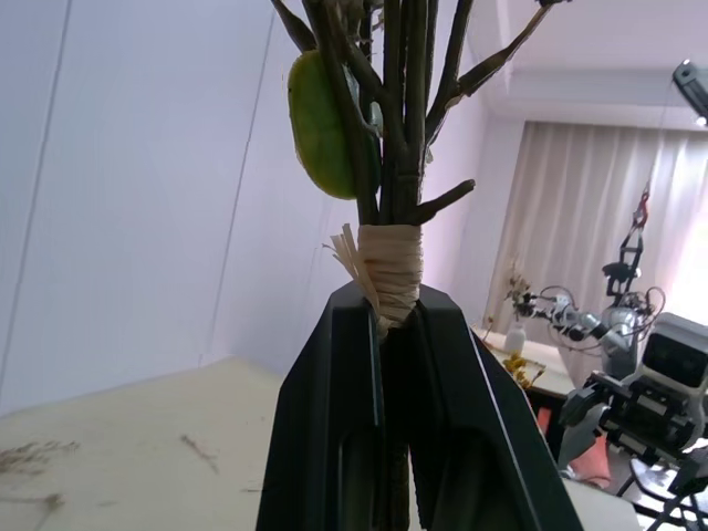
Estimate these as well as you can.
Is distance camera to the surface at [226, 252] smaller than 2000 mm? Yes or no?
Yes.
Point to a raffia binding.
[389, 267]
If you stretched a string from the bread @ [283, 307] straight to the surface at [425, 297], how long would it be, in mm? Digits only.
Bread not found.
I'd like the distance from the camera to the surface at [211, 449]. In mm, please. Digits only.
513
